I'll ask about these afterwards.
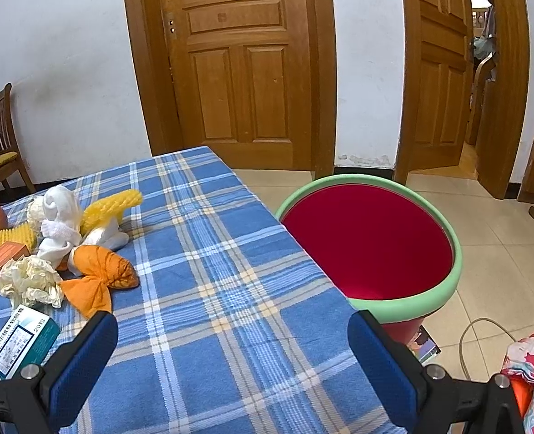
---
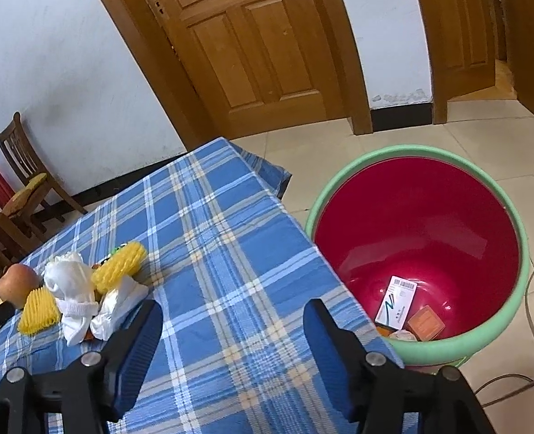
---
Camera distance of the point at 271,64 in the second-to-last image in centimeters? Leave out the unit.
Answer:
134.8
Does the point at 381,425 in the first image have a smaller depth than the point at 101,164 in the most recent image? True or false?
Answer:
true
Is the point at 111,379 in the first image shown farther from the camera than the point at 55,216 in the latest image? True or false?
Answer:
false
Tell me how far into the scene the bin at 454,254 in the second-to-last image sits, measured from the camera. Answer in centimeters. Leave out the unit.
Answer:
26.6
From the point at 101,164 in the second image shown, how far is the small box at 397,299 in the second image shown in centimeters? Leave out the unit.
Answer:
175.3
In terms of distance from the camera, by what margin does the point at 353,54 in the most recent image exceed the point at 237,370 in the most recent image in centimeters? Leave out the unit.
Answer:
85.8
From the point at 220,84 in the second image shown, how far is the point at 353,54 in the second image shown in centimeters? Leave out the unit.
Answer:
74.0
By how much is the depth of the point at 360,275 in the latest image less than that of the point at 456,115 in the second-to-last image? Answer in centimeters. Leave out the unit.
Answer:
115.5
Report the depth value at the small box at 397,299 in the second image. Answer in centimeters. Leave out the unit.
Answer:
41.0
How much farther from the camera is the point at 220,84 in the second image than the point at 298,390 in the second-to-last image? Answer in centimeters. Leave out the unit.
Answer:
126.4
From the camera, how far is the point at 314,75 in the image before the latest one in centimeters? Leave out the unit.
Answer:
133.4
